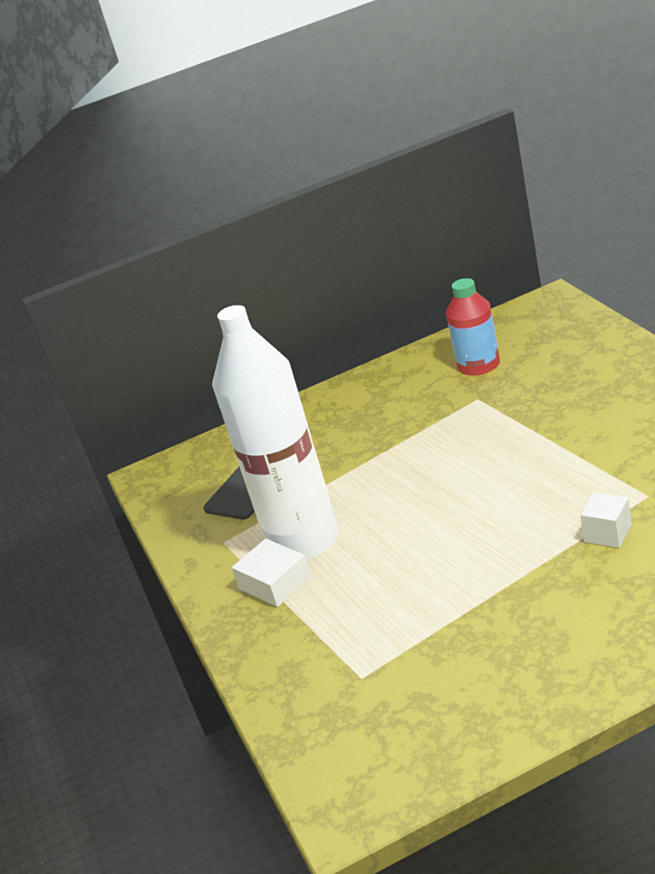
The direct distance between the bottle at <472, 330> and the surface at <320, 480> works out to 0.36 meters.
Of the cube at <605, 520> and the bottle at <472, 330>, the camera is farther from the bottle.
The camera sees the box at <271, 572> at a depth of 1.37 meters.
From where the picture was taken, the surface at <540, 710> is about 1.16 meters away.
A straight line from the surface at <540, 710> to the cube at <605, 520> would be 0.24 meters long.
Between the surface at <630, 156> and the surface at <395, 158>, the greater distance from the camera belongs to the surface at <630, 156>.
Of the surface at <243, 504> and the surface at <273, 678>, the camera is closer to the surface at <273, 678>.
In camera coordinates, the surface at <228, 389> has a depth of 1.31 meters.
